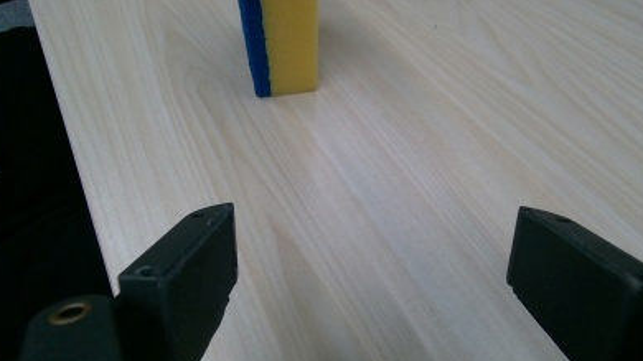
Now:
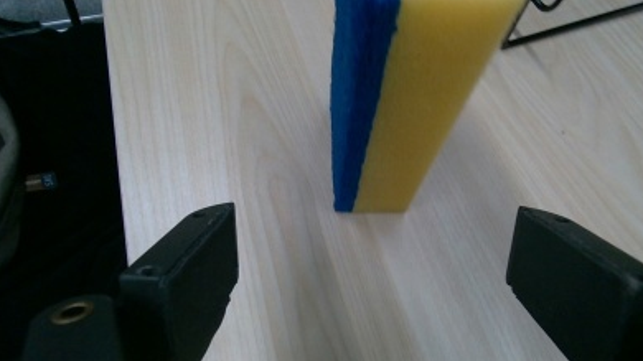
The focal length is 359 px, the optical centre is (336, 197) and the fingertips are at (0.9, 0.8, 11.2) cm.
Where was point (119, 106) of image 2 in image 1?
[55, 64]
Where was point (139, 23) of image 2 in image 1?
out of view
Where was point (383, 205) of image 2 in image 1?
[295, 87]
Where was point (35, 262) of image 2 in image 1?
out of view
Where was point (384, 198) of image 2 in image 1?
[295, 81]
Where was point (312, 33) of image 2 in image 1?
out of view
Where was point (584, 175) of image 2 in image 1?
[456, 51]
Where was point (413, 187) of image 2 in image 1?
[314, 69]
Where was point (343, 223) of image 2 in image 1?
[267, 106]
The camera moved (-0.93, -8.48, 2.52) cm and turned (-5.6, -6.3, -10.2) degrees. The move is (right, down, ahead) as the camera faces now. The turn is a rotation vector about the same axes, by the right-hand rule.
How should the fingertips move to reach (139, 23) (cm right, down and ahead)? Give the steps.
Match in image 1: out of view, so can't triangulate
Estimated depth ≈ 21.4 cm
Right of the camera ≈ -11.9 cm
Down from the camera ≈ -10.5 cm
From the fingertips = (right, down, depth) − fingertips = (-11.9, -10.5, 21.4) − (0.9, 0.8, 11.2) = (-12.8, -11.3, 10.2) cm
Between the fingers? no
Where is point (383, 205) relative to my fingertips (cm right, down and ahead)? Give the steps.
Match in image 1: (295, 87)
Lens distortion: small
Without the rotation = (295, 87) rotated by (5.6, 6.3, 10.2) degrees = (358, 46)
Parallax in y = 46 − 205 = -159 px
Pixels from centre = 46 − 197 = -151 px
Depth = (focal length × move down − pixels from centre × move ahead) ÷ parallax = (359 × (-8.48) − (-151) × 2.52) ÷ (-159) = (-3044.32 − (-380.52)) ÷ (-159) = -2663.8 ÷ (-159) = 16.8 cm
Right of the camera = (x − centre x) × depth ÷ focal length = (383 − 336) × 16.8 ÷ 359 = 2.2 cm
Down from the camera = (y − centre y) × depth ÷ focal length = (205 − 197) × 16.8 ÷ 359 = 0.4 cm
From the fingertips = (right, down, depth) − fingertips = (2.2, 0.4, 16.8) − (0.9, 0.8, 11.2) = (1.3, -0.4, 5.6) cm
Between the fingers? no
